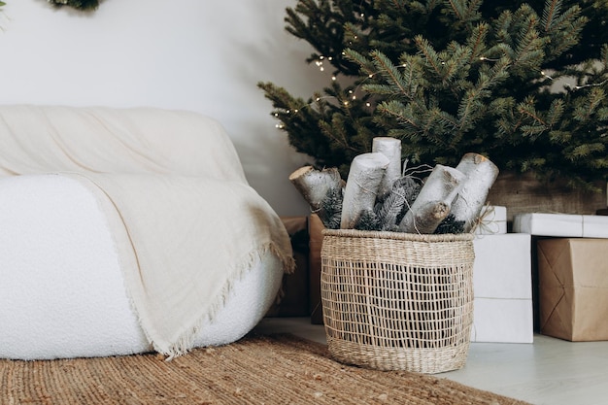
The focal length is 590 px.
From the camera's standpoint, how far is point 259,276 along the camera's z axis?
1436 millimetres

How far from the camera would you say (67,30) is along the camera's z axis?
203 centimetres

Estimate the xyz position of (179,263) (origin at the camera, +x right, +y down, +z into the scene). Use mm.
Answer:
(-280, 137, 1325)

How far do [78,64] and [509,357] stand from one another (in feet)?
5.42

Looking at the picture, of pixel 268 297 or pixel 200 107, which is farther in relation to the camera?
pixel 200 107

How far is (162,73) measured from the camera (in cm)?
216

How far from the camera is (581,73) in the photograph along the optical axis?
1520 mm

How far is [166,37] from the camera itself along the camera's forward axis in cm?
217

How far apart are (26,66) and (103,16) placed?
318 millimetres

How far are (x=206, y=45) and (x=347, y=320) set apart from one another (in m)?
1.37

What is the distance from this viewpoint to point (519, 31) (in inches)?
57.3

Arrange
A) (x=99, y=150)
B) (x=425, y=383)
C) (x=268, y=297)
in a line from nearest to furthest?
(x=425, y=383) → (x=268, y=297) → (x=99, y=150)

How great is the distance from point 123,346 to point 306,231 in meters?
0.85

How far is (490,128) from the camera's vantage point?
1584mm

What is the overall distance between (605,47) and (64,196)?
1318mm

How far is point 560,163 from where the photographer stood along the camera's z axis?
1586mm

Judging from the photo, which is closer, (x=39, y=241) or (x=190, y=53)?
(x=39, y=241)

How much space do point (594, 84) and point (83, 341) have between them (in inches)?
53.2

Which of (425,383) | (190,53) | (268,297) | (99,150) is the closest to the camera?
(425,383)

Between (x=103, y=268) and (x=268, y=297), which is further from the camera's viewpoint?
(x=268, y=297)

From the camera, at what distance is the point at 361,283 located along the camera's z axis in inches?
47.7

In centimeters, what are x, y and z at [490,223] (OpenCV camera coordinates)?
(49, 6, 156)

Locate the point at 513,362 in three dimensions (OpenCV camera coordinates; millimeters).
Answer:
(458, 350, 1291)
